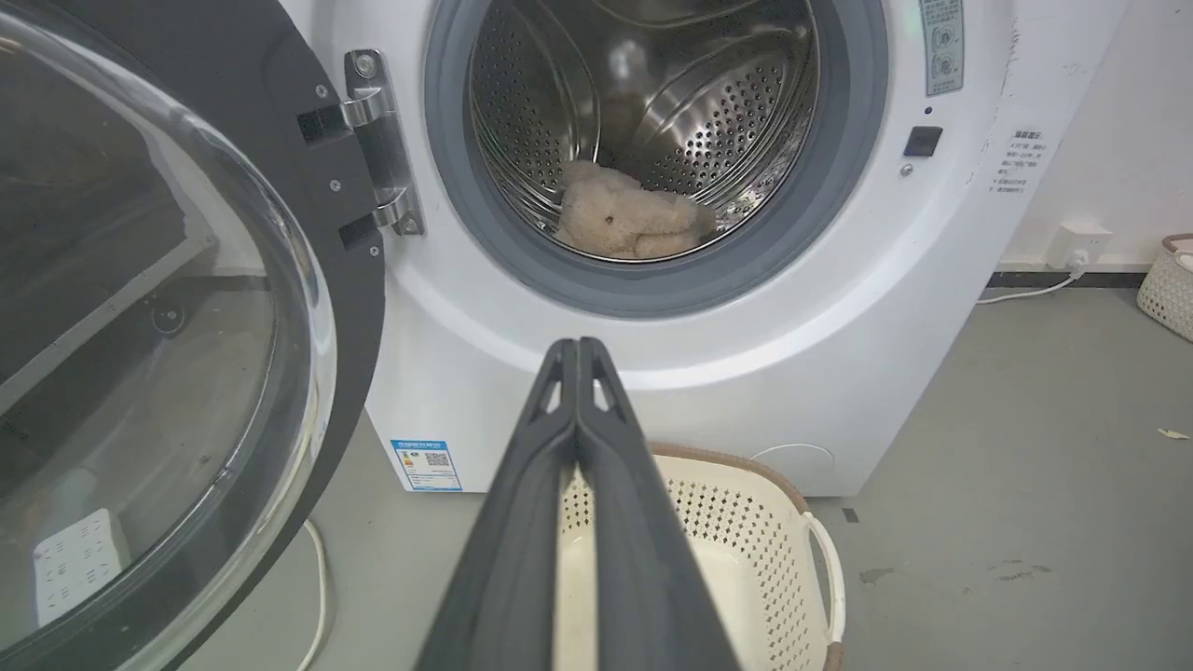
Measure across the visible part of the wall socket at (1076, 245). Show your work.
Real span ≈ 11.0 cm
Opposite edges: (1064, 269), (1090, 222)
Span in the image = √((1090 - 1064)² + (269 - 222)²) = 54 px
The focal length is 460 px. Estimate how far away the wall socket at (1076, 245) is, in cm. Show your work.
Distance = focal length × real span / span in the image = 460 × 11.0 / 54 = 93.7 cm
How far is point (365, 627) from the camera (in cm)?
51.3
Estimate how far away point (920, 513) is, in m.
0.600
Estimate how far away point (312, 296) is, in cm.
24.8
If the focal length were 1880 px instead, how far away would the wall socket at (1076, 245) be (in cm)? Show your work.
Distance = focal length × real span / span in the image = 1880 × 11.0 / 54 = 383.0 cm
